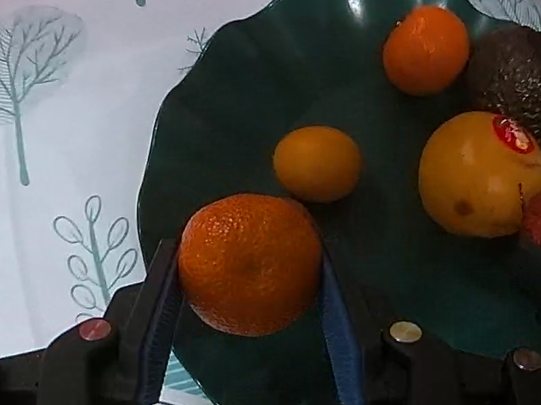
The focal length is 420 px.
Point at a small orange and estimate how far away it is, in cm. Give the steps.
Location: (316, 163)
Edge pixels: (272, 164), (362, 164)
Size in pixels = 362 - 272 = 90 px
Actual size: about 3.5 cm
Distance = focal length * actual size / size in pixels = 420 * 3.5 / 90 = 16.3 cm
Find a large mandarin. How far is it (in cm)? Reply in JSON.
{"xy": [250, 264], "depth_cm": 9.7}
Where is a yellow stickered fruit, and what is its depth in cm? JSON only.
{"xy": [482, 174], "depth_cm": 13.2}
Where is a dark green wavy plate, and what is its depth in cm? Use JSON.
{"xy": [246, 67], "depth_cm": 19.3}
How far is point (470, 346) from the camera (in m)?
0.148
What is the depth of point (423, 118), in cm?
19.4
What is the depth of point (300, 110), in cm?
19.9
